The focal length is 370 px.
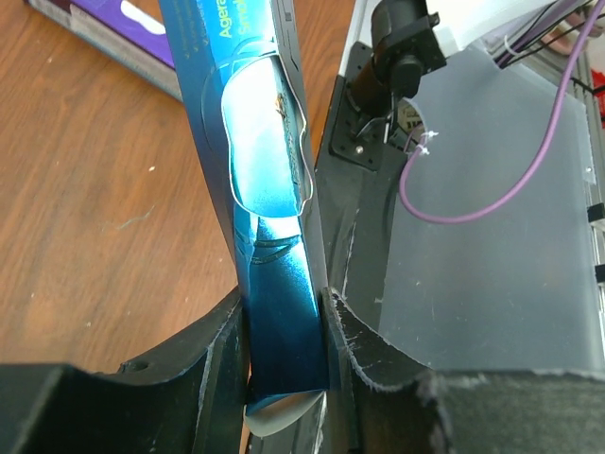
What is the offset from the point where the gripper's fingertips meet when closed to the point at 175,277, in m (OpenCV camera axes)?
(-0.113, 0.019, 0.186)

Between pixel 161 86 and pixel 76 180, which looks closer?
pixel 76 180

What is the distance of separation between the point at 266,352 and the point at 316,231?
1.71 inches

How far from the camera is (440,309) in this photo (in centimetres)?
44.0

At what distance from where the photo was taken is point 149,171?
0.354 m

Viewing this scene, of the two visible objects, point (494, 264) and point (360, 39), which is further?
point (360, 39)

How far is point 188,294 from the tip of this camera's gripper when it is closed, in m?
0.215

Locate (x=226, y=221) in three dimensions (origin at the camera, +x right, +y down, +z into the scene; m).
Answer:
(-0.026, -0.003, 0.117)

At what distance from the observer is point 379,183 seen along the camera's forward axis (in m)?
0.464

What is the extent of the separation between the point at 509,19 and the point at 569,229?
40.5cm

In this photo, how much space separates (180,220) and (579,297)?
58.7cm

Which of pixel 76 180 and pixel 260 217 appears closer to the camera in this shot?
pixel 260 217

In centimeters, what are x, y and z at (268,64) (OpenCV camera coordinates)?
(-1.2, -4.9, 10.9)

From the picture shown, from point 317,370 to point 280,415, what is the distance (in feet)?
0.076

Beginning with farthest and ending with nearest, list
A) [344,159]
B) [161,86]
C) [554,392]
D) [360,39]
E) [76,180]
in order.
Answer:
[360,39] > [344,159] > [161,86] > [76,180] > [554,392]

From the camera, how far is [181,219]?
0.353 meters

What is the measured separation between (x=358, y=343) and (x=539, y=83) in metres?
0.834

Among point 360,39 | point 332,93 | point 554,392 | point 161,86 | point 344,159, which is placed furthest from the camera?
point 360,39

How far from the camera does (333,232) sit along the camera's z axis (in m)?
0.413

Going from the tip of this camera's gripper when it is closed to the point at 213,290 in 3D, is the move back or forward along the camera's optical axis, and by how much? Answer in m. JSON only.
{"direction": "forward", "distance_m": 0.196}

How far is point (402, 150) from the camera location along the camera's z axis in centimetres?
49.9

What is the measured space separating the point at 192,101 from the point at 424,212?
410mm

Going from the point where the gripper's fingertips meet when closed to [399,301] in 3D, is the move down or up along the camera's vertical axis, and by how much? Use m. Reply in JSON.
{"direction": "down", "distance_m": 0.057}

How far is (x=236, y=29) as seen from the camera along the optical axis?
10.9 cm

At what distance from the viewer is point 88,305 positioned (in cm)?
29.9

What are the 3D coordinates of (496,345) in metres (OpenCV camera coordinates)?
(0.237, 0.145, 0.460)

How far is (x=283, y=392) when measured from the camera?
112mm
